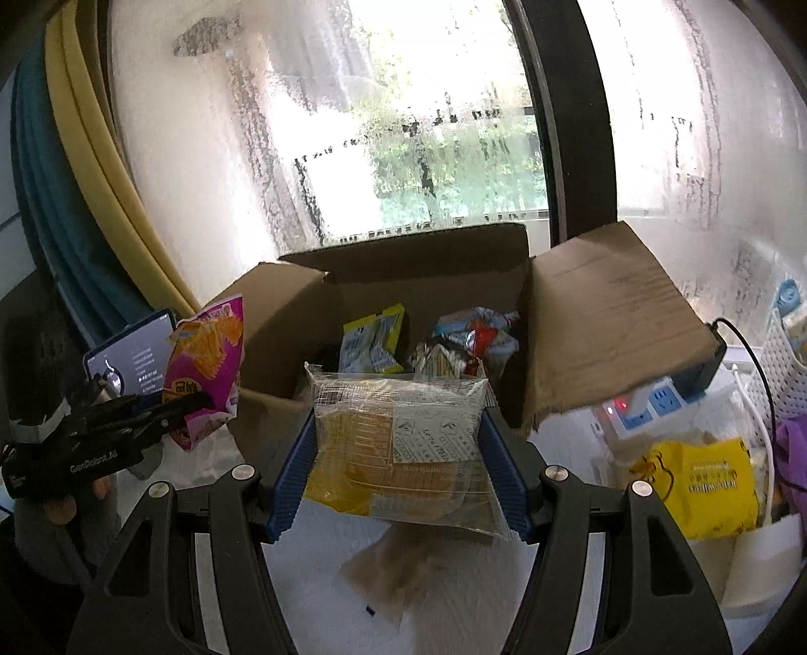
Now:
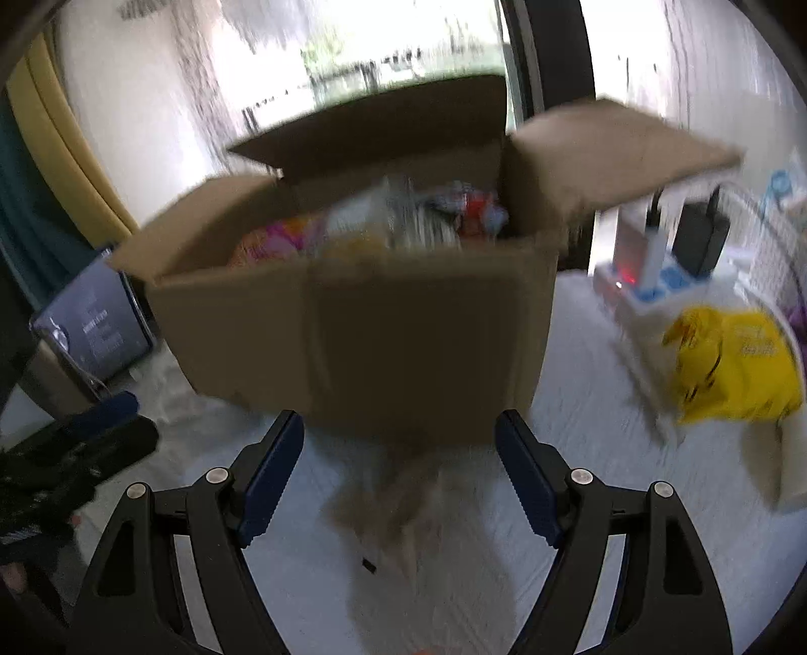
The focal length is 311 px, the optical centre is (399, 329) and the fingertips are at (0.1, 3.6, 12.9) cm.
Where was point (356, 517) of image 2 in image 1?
[366, 577]
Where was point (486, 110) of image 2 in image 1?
[510, 246]
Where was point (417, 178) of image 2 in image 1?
[448, 293]
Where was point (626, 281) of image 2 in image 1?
[617, 406]
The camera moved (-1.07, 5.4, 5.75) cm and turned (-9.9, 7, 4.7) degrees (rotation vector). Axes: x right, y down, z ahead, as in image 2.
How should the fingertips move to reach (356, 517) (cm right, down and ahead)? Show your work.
Match in image 1: (366, 577)
Lens distortion: too large to triangulate
Depth by eye ≈ 16.2 cm
Right of the camera ≈ -2.6 cm
Down from the camera ≈ 11.4 cm
Offset = (right, down, depth) − fingertips = (-2.6, 11.4, 16.2) − (0.1, 3.6, 12.9) = (-2.7, 7.8, 3.3) cm
Between the fingers? no
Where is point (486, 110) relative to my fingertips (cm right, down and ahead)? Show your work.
Match in image 1: (510, 246)
Lens distortion: too large to triangulate
Depth by eye ≈ 20.7 cm
Right of the camera ≈ 7.4 cm
Down from the camera ≈ -18.5 cm
Offset = (right, down, depth) − fingertips = (7.4, -18.5, 20.7) − (0.1, 3.6, 12.9) = (7.3, -22.1, 7.8) cm
Between the fingers? no
